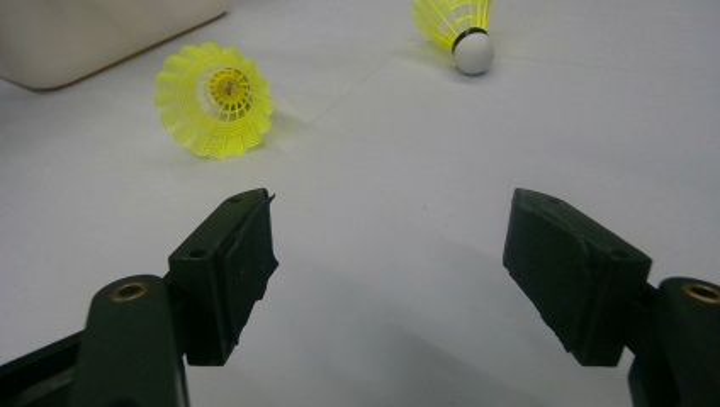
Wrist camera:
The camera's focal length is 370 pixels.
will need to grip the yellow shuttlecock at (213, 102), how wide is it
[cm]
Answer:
6.3 centimetres.
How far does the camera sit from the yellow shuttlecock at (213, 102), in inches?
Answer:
9.5 inches.
